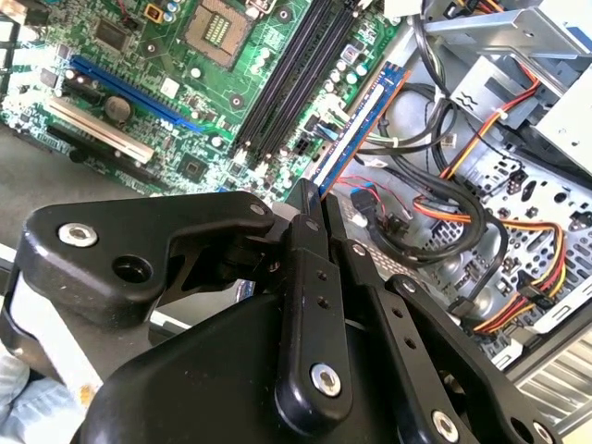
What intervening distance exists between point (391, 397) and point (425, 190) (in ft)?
0.96

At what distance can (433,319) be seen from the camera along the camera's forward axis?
103mm

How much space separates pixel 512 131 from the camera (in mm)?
287

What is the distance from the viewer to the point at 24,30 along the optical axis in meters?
0.28

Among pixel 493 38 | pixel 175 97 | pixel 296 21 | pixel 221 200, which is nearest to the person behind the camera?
pixel 221 200

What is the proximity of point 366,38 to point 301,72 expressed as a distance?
0.06 metres

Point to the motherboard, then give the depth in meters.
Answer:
(217, 104), 0.303 meters

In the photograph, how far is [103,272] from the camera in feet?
0.21

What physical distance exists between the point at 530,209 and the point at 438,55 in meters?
0.14

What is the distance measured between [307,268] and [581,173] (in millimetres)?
242

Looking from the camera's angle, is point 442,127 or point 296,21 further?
point 442,127

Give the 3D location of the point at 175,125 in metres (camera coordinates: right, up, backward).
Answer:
(-0.101, 0.081, -0.309)

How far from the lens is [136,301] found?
0.07 metres

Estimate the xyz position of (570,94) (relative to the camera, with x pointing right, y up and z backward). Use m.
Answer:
(0.128, 0.059, -0.169)

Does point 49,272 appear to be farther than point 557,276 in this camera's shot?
No

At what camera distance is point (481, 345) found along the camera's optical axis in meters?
0.25

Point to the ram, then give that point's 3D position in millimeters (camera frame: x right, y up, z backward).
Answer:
[358, 125], at (27, 40, -154)

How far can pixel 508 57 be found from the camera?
0.27 meters

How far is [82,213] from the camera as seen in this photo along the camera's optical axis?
7.5 centimetres
